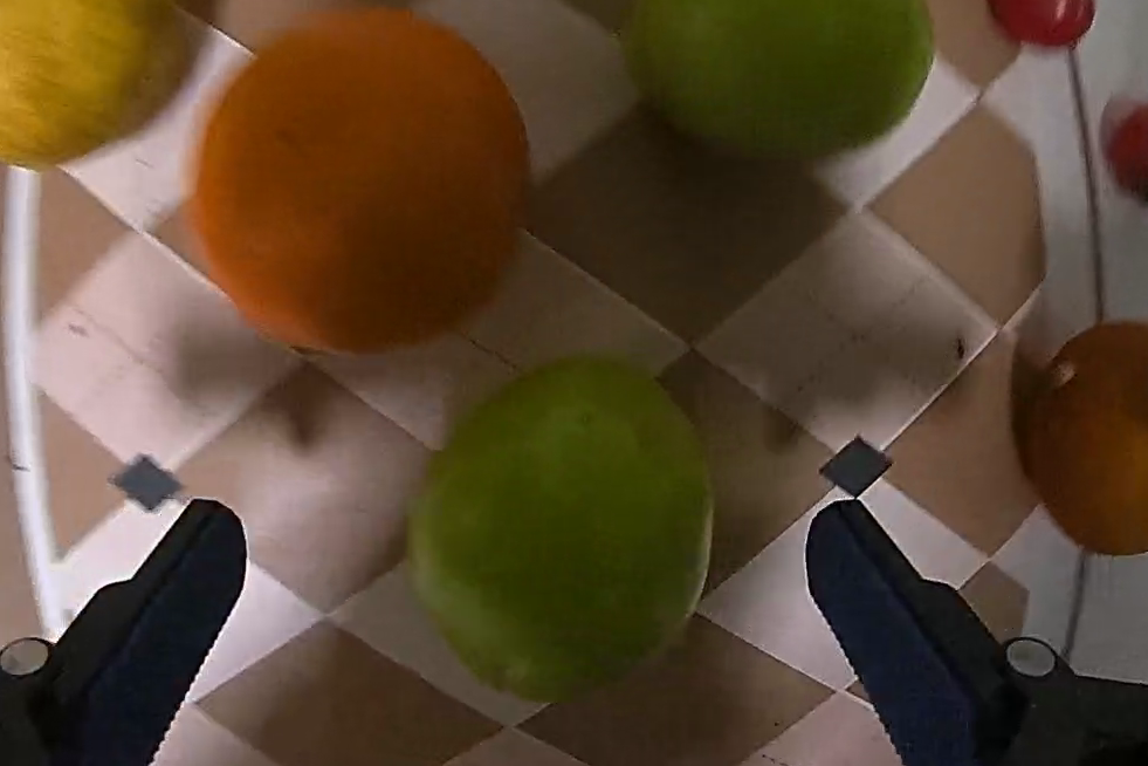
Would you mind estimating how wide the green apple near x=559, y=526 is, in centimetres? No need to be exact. It measures about 5 centimetres.
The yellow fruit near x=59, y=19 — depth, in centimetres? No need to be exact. Approximately 11 centimetres.
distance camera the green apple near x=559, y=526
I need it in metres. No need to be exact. 0.10 metres.
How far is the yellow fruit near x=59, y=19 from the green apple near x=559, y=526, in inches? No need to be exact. That's roughly 5 inches.
